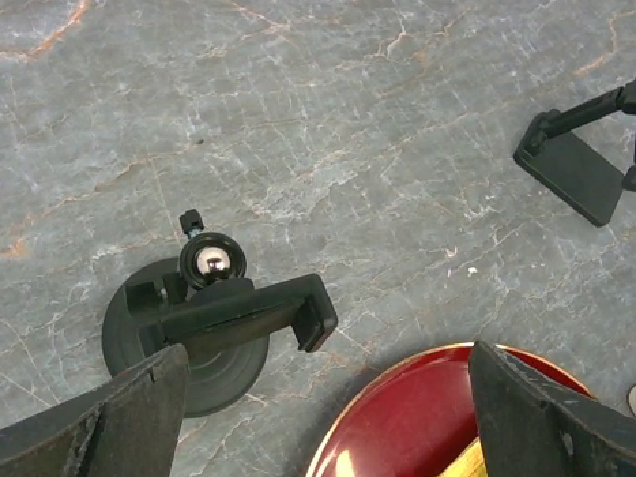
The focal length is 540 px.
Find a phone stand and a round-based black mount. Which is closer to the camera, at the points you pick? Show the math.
Phone stand: at (564, 164), depth ~ 51.7 cm
Round-based black mount: at (222, 376), depth ~ 35.7 cm
Comparison: 35.7 < 51.7
Answer: round-based black mount
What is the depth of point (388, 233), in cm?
44.6
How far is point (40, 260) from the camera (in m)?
0.360
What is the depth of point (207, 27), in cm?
44.7
